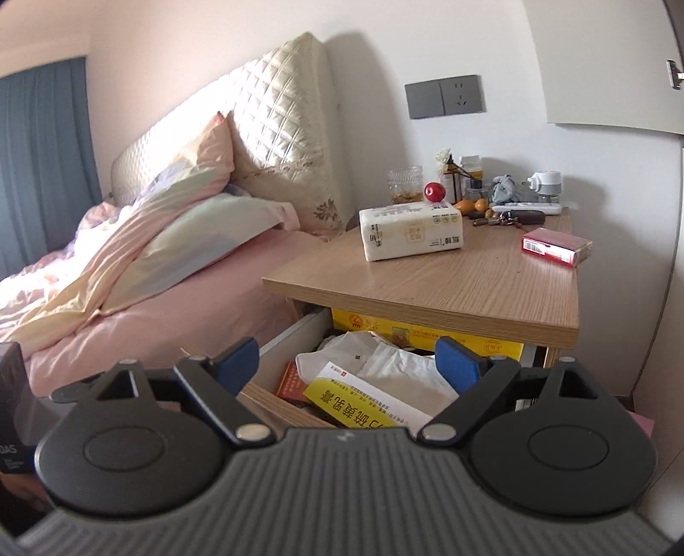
**Estimate the distance between the camera and the spot at pixel column 120, row 54. Measure in centimeters. Just the number.**
134

**The spot at pixel column 182, row 380 is how far from the camera (centimeters)? Just the number.**
7

**camera to the spot at pixel column 219, row 152 distance pls
Measure in centimeters. Just the number.**
80

